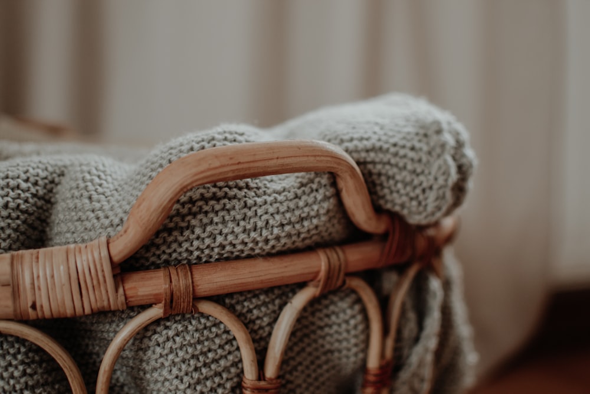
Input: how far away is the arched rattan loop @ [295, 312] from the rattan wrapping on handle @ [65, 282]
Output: 12 centimeters
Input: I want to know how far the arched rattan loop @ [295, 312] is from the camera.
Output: 35 centimeters
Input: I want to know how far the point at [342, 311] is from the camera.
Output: 38 centimeters
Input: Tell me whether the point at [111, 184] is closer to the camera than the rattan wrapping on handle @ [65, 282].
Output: No
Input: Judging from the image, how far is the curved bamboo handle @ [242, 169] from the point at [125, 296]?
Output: 9 centimeters
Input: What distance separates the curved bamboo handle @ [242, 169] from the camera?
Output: 31 centimeters
